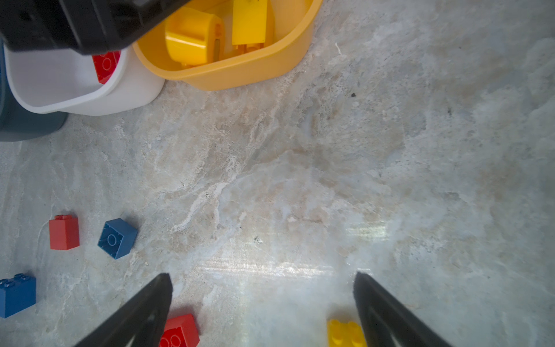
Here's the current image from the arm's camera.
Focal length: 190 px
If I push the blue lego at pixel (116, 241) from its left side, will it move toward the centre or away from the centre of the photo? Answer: toward the centre
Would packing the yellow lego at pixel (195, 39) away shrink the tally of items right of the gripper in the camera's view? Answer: no
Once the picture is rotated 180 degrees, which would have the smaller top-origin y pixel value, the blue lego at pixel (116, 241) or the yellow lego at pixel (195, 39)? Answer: the blue lego
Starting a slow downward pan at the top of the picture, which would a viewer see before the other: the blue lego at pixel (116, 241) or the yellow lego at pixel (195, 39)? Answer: the yellow lego
